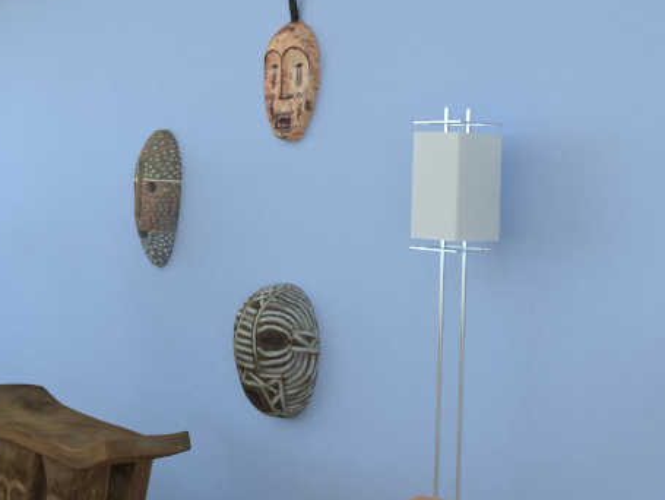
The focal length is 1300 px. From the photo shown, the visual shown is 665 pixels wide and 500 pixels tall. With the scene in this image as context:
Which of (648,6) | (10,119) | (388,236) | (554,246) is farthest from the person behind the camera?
(10,119)

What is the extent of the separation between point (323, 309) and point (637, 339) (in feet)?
4.05

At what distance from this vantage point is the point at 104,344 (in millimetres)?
5394

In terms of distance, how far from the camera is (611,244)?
11.5ft

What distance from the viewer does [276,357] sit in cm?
433

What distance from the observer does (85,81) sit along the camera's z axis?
5489 mm

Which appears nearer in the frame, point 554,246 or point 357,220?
point 554,246

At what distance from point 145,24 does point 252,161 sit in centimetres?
90

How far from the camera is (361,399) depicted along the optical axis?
167 inches

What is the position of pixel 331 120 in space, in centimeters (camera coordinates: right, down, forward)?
(-1, -43, 432)

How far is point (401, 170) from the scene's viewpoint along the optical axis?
160 inches

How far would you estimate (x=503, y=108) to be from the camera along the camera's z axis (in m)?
3.76

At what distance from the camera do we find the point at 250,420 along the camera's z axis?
4.67 meters

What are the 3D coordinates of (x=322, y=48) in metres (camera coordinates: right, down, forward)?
(-0.03, -0.68, 4.34)

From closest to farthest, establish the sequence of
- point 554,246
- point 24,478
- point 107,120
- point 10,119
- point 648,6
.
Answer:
point 648,6
point 554,246
point 24,478
point 107,120
point 10,119

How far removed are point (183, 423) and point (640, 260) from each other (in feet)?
7.10

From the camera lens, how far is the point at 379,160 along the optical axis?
4147 millimetres

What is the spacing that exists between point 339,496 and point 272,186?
1.08 m

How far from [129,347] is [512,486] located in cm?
201

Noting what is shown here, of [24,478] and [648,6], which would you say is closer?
[648,6]

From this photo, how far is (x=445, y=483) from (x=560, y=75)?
1.27 m

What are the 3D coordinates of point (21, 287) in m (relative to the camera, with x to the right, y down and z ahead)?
(-1.44, 0.17, 5.93)

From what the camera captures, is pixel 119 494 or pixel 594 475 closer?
pixel 594 475
